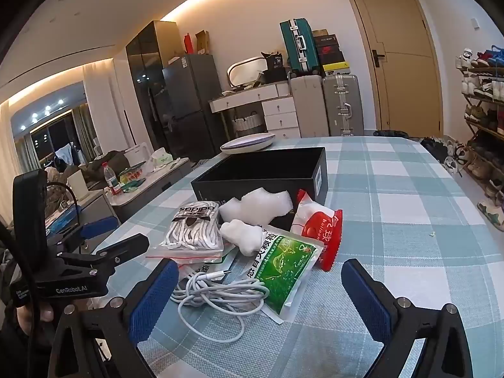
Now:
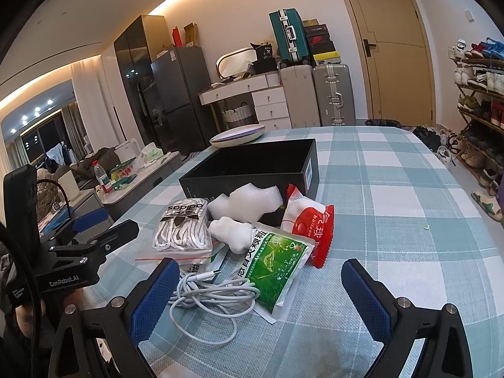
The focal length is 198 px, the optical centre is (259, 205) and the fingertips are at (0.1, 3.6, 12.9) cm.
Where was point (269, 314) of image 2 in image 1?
[277, 315]
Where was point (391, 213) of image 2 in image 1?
[398, 220]
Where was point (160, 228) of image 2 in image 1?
[171, 228]
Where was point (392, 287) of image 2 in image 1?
[397, 292]
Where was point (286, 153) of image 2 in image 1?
[296, 160]
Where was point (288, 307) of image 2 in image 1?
[295, 308]
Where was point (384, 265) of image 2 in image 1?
[390, 270]
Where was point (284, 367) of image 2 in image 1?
[289, 367]
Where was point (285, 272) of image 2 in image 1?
[294, 273]
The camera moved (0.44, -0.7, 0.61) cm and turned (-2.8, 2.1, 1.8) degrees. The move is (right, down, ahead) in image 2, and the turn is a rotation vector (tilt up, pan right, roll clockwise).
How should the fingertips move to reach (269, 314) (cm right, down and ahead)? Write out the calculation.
In image 1: (277, 315)
Lens distortion: large, but it has little effect on this depth
Corrected for the turn = (277, 315) rotated by (2.8, -2.1, -1.8) degrees = (273, 302)
Shift in y = 302 - 314 = -12 px
Pixels from centre = 302 - 205 = 97 px
Depth = (focal length × move down - pixels from centre × move ahead) / shift = (198 × (-0.7) - 97 × 0.61) / (-12) = (-138.6 - 59.17) / (-12) = -197.77 / (-12) = 16.5 cm
Right of the camera ≈ 0.9 cm
Down from the camera ≈ 10.2 cm
Offset = (right, down, depth) - fingertips = (0.9, 10.2, 16.5) - (0.1, 3.6, 12.9) = (0.8, 6.6, 3.6) cm
If I closed now, would that point be between the fingertips? no
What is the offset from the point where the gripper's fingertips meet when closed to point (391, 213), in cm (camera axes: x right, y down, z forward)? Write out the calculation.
In image 1: (398, 220)
Lens distortion: too large to triangulate
Depth ≈ 23.7 cm
Right of the camera ≈ 18.8 cm
Down from the camera ≈ 1.2 cm
Offset = (right, down, depth) - fingertips = (18.8, 1.2, 23.7) - (0.1, 3.6, 12.9) = (18.7, -2.4, 10.8) cm
If I closed now, would that point be between the fingertips? no
